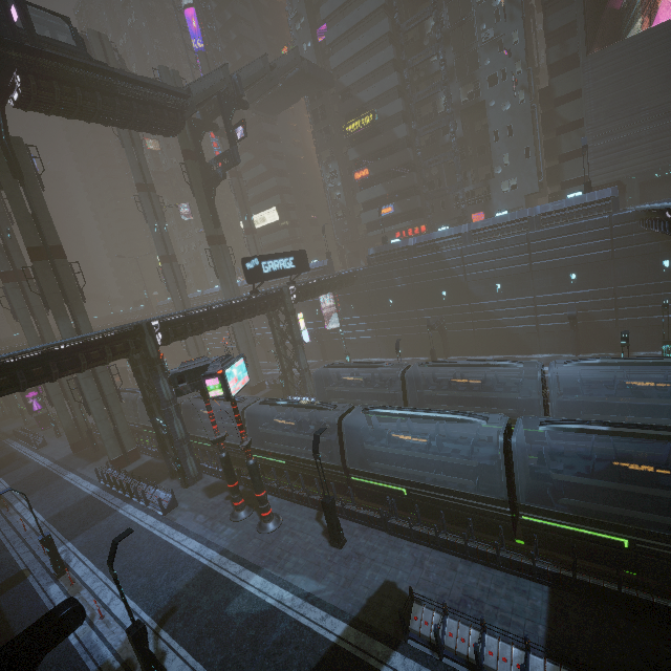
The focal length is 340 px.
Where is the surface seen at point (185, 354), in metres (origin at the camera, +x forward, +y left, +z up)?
(72.38, 32.46, -4.18)

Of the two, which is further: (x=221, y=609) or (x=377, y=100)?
(x=377, y=100)

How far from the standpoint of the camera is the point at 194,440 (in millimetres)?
27906

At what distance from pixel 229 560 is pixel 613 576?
16521 millimetres

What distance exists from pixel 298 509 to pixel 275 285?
38.8 meters

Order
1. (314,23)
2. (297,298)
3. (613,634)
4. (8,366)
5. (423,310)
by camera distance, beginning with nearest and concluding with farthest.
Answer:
(613,634) < (8,366) < (297,298) < (423,310) < (314,23)

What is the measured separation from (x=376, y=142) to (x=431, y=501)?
45.7m

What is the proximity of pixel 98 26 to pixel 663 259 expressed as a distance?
383ft

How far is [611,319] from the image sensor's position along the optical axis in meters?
29.4

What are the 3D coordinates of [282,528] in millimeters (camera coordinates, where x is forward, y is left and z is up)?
(17875, 2821, -10306)

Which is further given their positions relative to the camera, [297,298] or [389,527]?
[297,298]

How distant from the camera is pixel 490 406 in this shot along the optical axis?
21938 millimetres

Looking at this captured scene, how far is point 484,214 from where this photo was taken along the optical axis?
42.2 m

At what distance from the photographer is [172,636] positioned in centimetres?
1341

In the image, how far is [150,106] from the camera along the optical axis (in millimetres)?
27812

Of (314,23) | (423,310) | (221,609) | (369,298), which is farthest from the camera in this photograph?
(314,23)

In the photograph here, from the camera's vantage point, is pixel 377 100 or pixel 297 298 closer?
pixel 297 298

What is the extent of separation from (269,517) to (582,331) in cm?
3107

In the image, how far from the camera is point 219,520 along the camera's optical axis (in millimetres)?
19688

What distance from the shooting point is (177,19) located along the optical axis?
58906 mm

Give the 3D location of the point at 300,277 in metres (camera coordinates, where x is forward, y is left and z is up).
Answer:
(48.44, 5.07, 8.40)

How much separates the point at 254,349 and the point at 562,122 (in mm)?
44289

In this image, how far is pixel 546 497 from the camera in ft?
46.9
